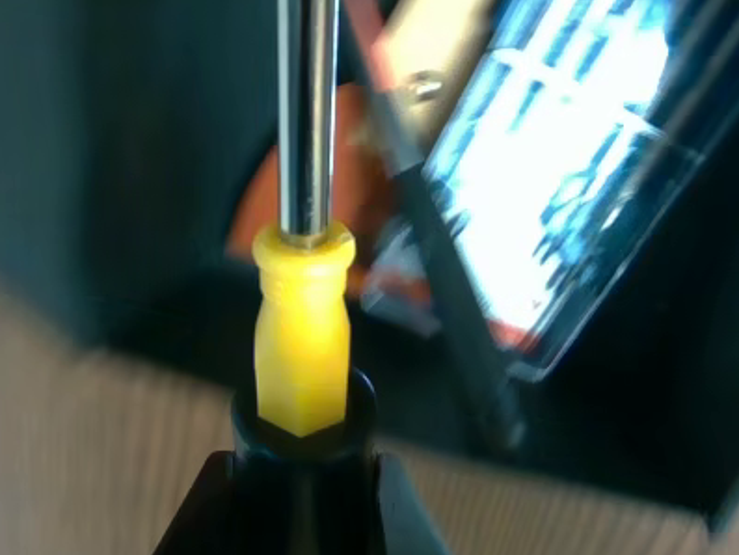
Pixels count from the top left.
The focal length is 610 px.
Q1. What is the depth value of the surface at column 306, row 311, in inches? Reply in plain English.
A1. The surface at column 306, row 311 sits 3 inches from the camera.

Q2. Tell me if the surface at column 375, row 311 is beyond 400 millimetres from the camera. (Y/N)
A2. N

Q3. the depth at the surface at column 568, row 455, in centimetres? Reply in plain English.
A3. From where the picture was taken, the surface at column 568, row 455 is about 18 centimetres away.

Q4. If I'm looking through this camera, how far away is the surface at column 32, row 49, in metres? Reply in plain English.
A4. The distance from the camera to the surface at column 32, row 49 is 0.23 metres.

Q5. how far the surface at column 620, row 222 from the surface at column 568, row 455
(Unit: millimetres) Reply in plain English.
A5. The distance separating the surface at column 620, row 222 and the surface at column 568, row 455 is roughly 74 millimetres.

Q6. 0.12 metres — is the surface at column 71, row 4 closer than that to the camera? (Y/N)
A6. N

